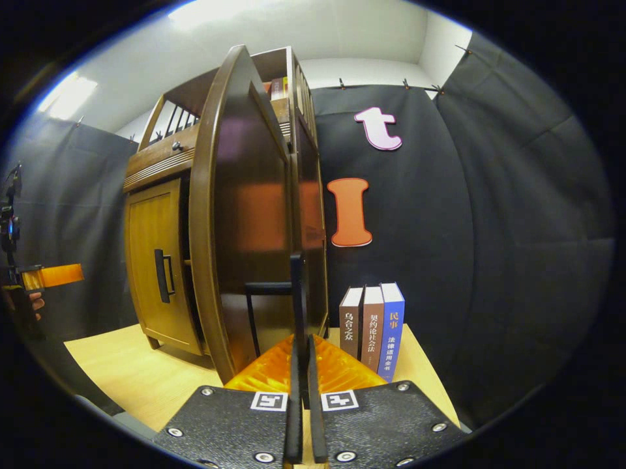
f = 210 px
### Estimate how far from the lens point column 375, row 93 is. Report lengths in cm. Round it. Don't use digits.
eighty-seven centimetres

### Camera distance of point column 244, row 227 (cm)? Round it. Don't use digits.
fourteen centimetres

### How far are point column 347, row 197 and point column 229, row 342 from each other (cm)? Round it. Don't use digits.
eighty-three centimetres

### I'd like the distance from the camera to point column 229, row 342. Report lengths in cm. Round it. Don't use digits.
nine centimetres

